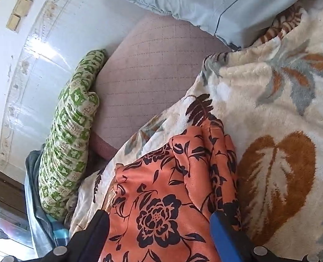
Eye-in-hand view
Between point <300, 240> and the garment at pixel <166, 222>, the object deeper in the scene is the garment at pixel <166, 222>.
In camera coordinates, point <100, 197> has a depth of 0.515 m.
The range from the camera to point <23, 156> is 1.051 m.
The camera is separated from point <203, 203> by 0.171 m.
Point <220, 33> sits 0.298 m from the camera.
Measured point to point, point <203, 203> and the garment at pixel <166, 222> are 0.048 m apart.
